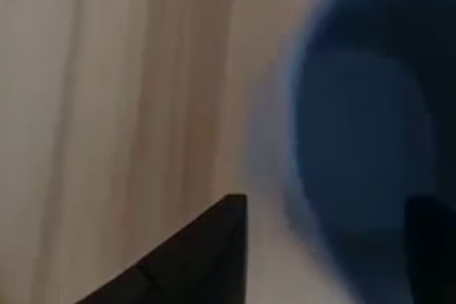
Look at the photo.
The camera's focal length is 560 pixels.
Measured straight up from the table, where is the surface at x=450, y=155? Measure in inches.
0.6 inches.

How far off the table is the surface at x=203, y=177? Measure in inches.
0.0 inches.

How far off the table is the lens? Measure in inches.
7.5 inches.

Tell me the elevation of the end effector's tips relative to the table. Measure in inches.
3.3 inches.

